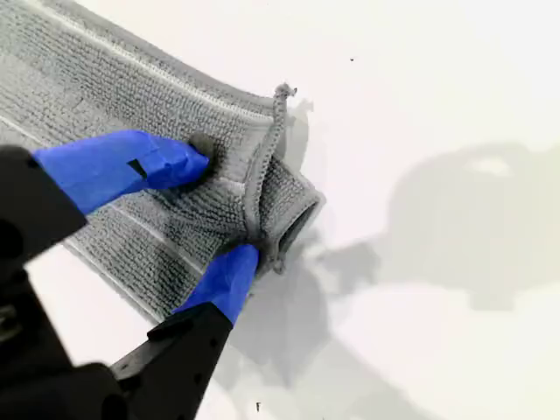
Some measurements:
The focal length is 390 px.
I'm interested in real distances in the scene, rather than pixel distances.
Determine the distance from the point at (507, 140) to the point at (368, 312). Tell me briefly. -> It comes to 0.082 meters.
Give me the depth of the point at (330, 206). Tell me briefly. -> About 0.154 meters.
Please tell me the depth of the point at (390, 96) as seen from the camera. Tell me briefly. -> 0.134 meters or so.
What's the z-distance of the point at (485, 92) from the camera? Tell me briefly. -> It's 0.124 meters away.
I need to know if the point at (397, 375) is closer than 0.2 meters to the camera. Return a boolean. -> True
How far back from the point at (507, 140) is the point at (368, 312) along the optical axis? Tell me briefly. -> Estimated 0.035 meters.
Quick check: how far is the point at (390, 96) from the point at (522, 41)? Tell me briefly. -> Close to 0.040 meters.
